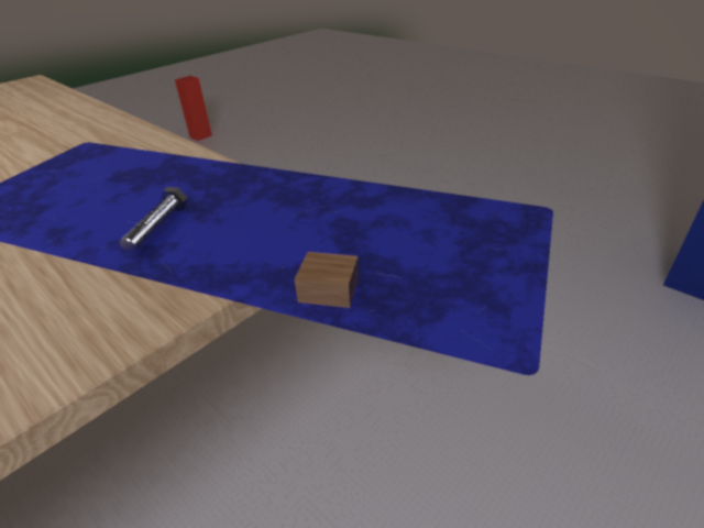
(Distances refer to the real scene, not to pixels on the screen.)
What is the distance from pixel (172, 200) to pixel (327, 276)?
24 centimeters
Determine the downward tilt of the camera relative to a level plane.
37 degrees
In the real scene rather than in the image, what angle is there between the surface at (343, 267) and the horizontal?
0 degrees
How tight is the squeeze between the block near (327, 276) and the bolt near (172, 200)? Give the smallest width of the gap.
18 centimeters
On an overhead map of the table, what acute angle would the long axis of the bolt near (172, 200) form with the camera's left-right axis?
78 degrees
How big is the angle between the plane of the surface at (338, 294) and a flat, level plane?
90 degrees
